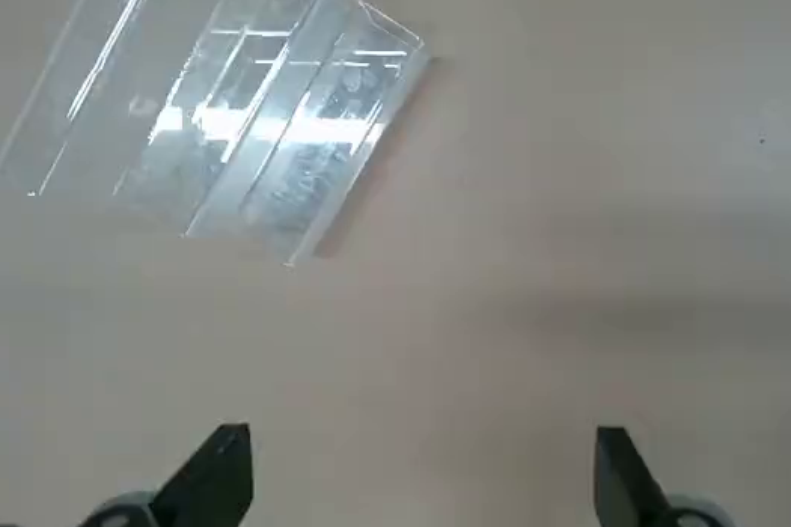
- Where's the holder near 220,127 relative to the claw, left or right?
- Left.
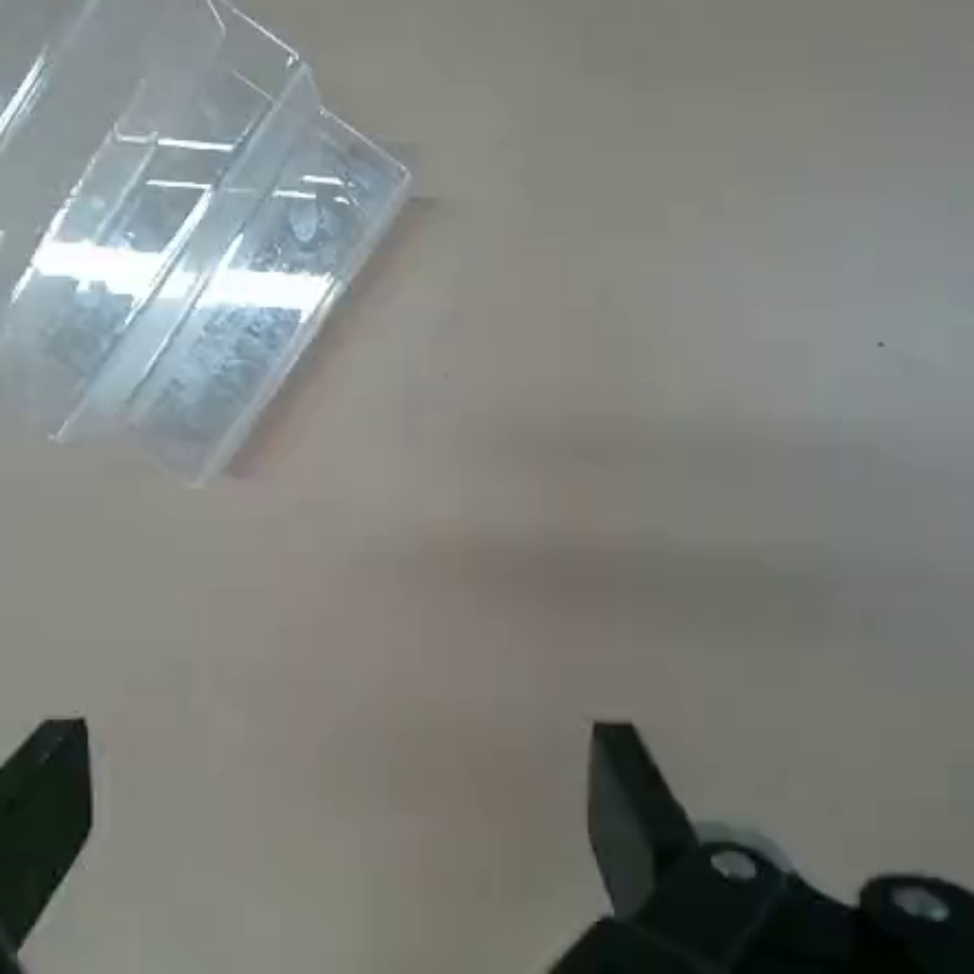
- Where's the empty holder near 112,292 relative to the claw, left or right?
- Left.
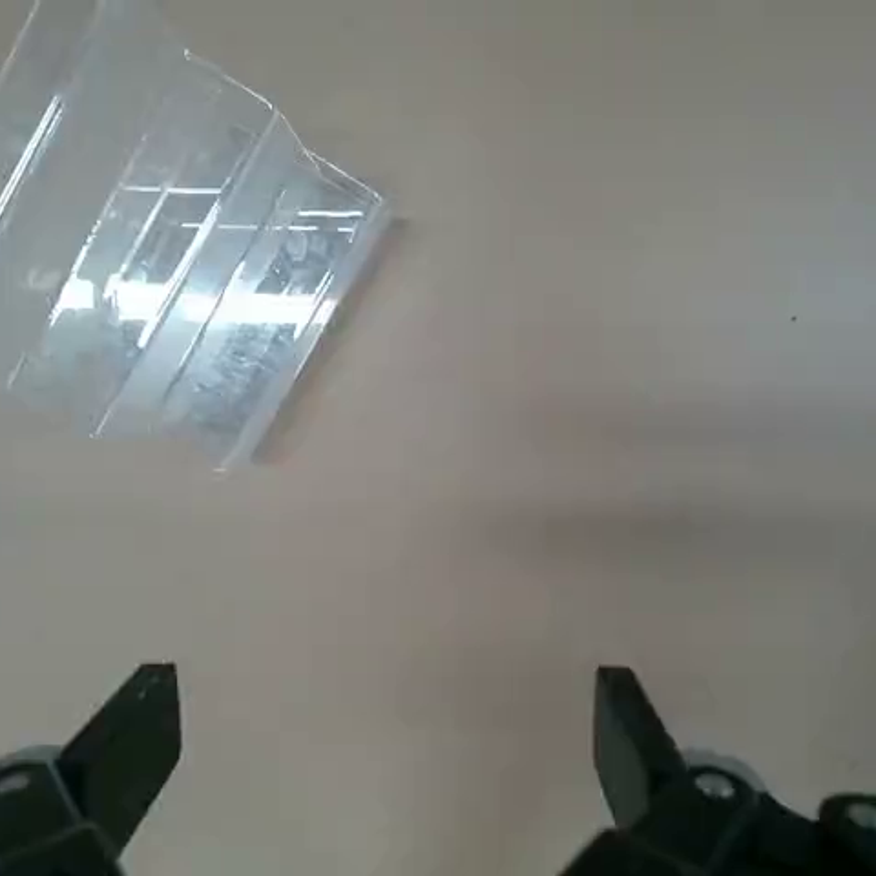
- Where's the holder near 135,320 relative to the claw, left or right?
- Left.
